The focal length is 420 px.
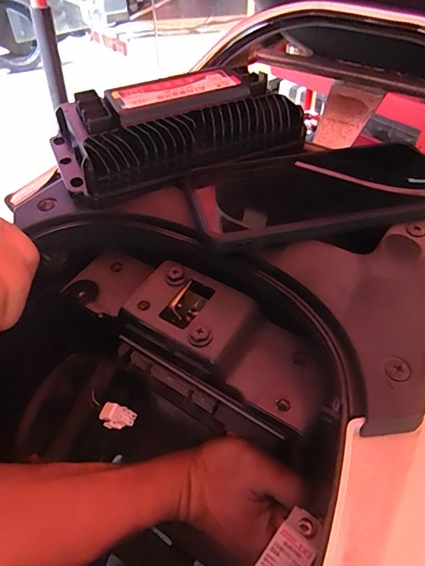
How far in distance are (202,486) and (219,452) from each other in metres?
0.024

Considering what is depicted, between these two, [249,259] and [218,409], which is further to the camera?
[218,409]

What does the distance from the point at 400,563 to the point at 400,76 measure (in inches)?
13.04

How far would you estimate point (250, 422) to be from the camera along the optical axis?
28.9 centimetres

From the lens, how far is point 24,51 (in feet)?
7.384

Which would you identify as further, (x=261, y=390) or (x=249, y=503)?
(x=249, y=503)

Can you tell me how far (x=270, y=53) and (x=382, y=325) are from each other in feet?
0.997

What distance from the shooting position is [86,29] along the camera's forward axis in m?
2.440

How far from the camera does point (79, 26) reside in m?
2.457

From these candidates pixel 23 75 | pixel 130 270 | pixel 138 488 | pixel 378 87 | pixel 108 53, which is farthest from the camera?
pixel 108 53

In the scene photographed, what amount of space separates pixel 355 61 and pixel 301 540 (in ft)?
1.155

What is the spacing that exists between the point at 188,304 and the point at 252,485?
12.2 cm

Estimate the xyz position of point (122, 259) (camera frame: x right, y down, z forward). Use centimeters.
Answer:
(-6.3, -1.6, 29.2)

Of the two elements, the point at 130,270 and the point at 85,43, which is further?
the point at 85,43

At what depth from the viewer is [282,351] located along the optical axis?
23.8 cm

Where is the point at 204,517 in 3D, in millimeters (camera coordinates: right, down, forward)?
(-5, 157, 278)

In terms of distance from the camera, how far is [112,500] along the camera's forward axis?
0.814ft

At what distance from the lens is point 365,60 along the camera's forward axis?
0.341m

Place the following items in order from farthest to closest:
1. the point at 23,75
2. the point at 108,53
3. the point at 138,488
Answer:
the point at 108,53, the point at 23,75, the point at 138,488

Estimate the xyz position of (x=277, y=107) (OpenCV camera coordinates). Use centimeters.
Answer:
(4.5, -12.3, 28.9)

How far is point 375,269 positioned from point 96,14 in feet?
9.071

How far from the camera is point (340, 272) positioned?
0.219m

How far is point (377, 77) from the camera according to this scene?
0.345 m
